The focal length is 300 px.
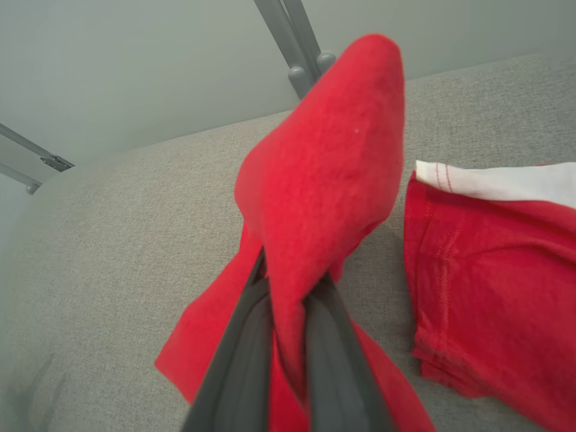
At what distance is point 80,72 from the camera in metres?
0.640

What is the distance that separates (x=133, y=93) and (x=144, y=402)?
669mm

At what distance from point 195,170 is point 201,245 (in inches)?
4.60

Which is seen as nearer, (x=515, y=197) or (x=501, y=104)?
(x=515, y=197)

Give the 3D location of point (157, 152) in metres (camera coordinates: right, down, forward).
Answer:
(-0.199, -0.097, 0.444)

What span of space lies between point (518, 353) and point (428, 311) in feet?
0.152

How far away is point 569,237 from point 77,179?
647 mm

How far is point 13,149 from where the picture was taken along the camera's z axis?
2.892 ft

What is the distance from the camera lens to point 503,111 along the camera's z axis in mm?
252

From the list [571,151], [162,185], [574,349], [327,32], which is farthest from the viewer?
[327,32]

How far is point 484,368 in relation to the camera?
0.497 ft

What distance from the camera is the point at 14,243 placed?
20.46 inches

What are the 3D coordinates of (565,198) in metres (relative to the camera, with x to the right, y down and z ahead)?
(0.150, -0.010, 0.159)

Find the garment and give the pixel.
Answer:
(326, 179)

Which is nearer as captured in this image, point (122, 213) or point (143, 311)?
point (143, 311)

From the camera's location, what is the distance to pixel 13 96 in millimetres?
721

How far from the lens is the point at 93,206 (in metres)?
0.447

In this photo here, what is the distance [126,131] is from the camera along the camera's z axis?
814 millimetres
